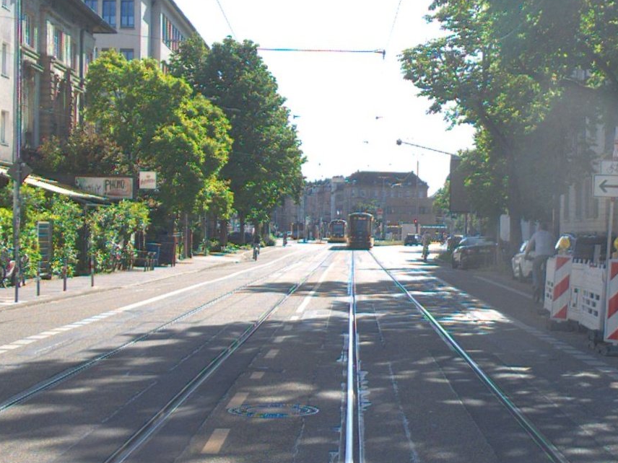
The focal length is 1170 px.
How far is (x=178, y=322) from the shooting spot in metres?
19.5

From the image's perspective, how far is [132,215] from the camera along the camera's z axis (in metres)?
48.0

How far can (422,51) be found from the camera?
4346cm

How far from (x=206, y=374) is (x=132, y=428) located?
3655 millimetres

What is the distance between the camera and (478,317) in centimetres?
2095

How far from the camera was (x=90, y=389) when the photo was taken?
1134cm

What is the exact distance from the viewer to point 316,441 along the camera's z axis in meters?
8.58

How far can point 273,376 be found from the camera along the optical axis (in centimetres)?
1226

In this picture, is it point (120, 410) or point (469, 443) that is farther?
point (120, 410)

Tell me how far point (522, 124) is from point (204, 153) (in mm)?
21340

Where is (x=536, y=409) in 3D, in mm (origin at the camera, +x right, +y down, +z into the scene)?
(1994, 1490, 10104)

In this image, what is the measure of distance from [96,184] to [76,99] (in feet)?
45.0

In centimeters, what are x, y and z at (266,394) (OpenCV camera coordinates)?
(-39, 146, 1100)

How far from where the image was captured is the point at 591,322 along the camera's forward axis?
61.9ft

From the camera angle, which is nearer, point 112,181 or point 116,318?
point 116,318

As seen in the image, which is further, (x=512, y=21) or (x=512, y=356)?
(x=512, y=21)

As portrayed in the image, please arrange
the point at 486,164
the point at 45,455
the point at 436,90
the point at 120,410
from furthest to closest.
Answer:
the point at 486,164 → the point at 436,90 → the point at 120,410 → the point at 45,455

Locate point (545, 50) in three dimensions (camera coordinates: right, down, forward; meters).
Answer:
(5.17, -3.78, 25.26)

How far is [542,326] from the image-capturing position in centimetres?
1961

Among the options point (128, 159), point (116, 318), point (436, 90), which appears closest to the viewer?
point (116, 318)

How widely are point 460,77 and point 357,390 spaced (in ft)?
100

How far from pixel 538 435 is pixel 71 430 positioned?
142 inches

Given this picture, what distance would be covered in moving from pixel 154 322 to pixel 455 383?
868 centimetres
